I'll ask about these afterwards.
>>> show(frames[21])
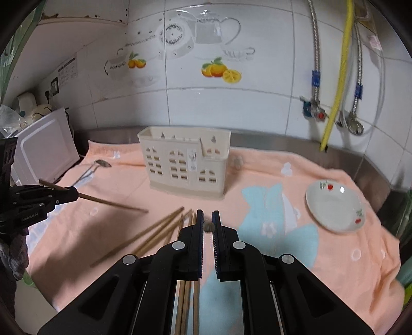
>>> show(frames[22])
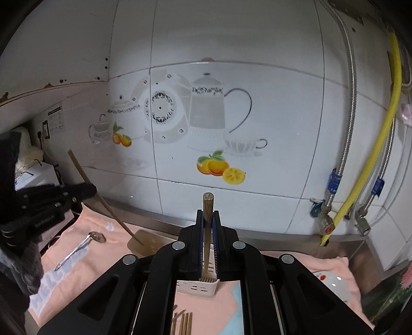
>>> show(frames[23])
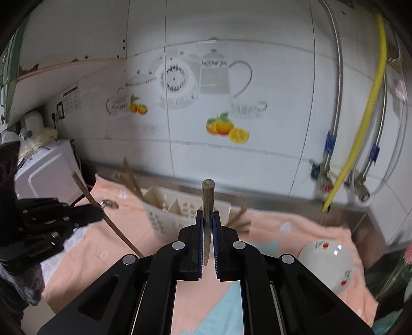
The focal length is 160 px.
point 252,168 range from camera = 0.38 m.
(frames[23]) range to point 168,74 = 0.31 m.
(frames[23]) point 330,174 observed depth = 0.31 m.
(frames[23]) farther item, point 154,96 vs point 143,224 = Point 143,224.
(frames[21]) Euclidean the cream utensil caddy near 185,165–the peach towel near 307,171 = 0.33 m.
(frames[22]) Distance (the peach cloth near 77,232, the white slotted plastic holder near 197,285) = 0.46 m.
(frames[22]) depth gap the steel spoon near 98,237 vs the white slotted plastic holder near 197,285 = 0.14 m.
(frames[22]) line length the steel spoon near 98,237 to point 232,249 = 0.52 m.
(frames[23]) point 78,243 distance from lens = 0.34 m.
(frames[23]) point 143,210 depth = 0.49 m.
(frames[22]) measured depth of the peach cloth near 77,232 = 0.40 m.
